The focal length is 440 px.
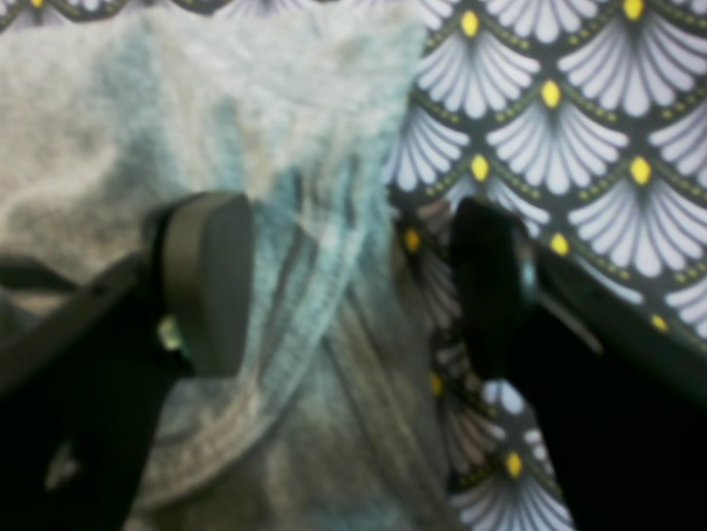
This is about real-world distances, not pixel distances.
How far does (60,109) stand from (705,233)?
0.156m

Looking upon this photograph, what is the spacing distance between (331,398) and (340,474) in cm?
1.7

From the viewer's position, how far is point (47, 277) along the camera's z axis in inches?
4.01

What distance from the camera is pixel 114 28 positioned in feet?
0.342

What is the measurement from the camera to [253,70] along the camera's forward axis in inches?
4.11

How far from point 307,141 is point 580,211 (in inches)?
2.67

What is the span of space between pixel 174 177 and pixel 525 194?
8.5 cm

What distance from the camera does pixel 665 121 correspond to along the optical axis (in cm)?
10.1

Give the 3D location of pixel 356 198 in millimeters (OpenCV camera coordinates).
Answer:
(1, -15, 98)

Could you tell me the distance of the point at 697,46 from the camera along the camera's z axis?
0.321 ft

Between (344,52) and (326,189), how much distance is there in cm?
4.1

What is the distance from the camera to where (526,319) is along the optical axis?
7.8cm

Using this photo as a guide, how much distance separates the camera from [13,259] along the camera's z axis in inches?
3.96

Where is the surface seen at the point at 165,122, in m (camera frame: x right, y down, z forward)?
(-0.045, -0.034, 0.102)

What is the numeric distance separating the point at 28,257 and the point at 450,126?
4.21 inches

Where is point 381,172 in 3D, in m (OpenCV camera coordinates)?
(0.007, -0.022, 0.105)

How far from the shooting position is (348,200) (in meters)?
0.098

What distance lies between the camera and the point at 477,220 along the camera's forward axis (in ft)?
0.287
